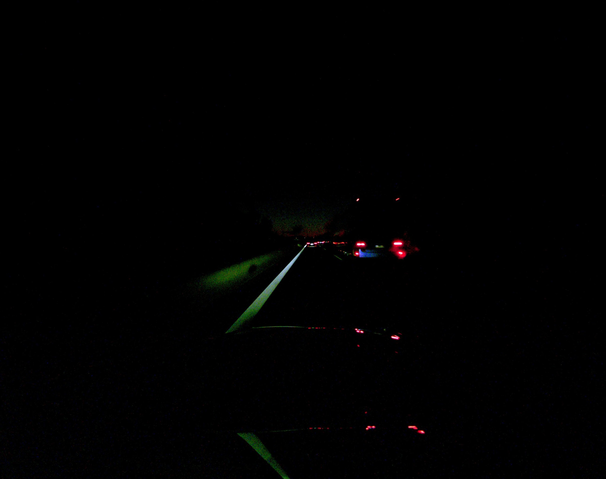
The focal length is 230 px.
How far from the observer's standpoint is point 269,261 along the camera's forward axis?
13.6 meters

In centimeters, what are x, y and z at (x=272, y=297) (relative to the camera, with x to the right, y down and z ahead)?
(-92, 153, 593)

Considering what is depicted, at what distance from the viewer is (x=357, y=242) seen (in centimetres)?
1321

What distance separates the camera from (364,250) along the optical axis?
11859mm

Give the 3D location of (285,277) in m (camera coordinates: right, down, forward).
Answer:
(-0.85, 1.54, 8.98)

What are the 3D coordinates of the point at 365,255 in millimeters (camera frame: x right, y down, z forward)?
(3037, 908, 11922)

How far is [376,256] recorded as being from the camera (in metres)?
11.9

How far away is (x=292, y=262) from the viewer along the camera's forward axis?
15265 mm

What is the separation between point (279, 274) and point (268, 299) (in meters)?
4.06

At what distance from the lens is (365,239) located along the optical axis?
11.9m

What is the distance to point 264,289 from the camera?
693cm

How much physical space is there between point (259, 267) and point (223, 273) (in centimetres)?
431

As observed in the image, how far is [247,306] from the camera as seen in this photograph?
5.10 metres

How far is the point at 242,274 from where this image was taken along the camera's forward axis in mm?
8395
